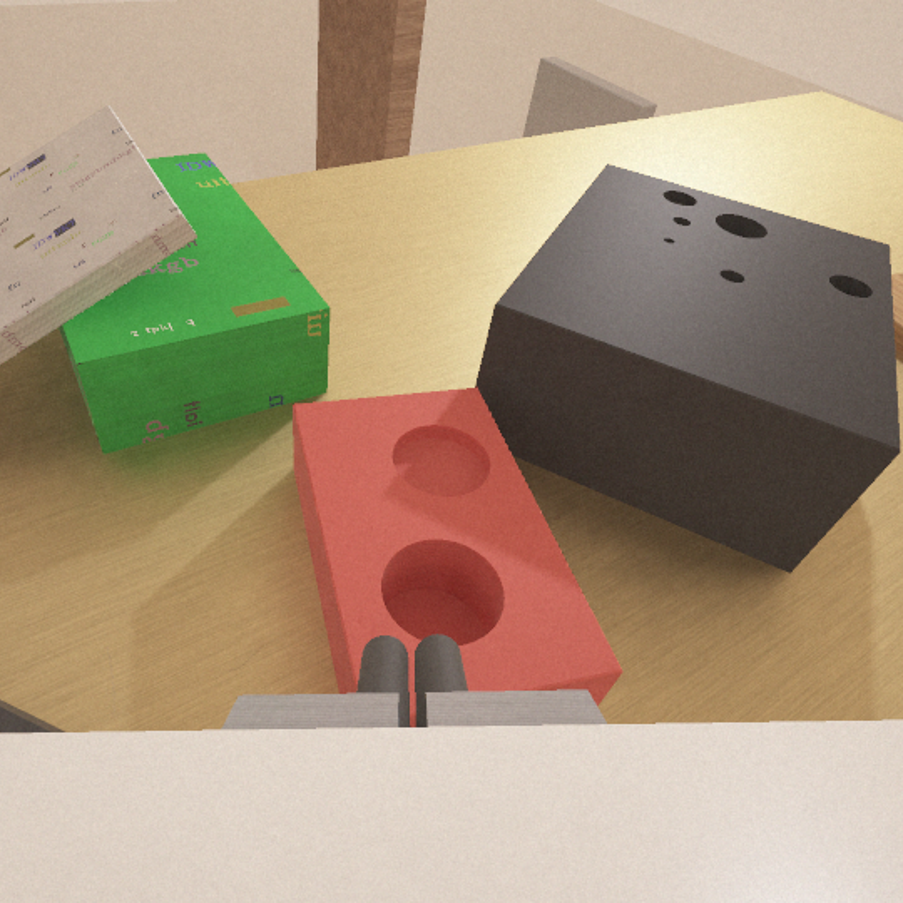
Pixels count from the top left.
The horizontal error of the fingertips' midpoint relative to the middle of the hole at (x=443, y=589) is 5.2 centimeters.
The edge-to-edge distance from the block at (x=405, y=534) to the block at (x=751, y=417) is 0.7 centimeters.
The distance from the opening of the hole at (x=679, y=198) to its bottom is 0.4 centimeters.
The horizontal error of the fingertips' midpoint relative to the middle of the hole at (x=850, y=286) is 23.5 centimeters.
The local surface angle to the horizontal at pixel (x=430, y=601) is 0 degrees.
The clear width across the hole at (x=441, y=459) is 2.9 centimeters.
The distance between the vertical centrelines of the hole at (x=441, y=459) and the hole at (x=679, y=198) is 17.0 centimeters.
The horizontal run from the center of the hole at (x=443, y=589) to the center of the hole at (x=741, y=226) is 20.1 centimeters.
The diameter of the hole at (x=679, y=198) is 1.4 centimeters.
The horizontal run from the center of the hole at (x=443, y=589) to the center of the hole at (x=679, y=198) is 20.8 centimeters.
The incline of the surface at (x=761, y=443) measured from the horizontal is 90 degrees.
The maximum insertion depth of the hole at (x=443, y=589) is 2.4 centimeters.
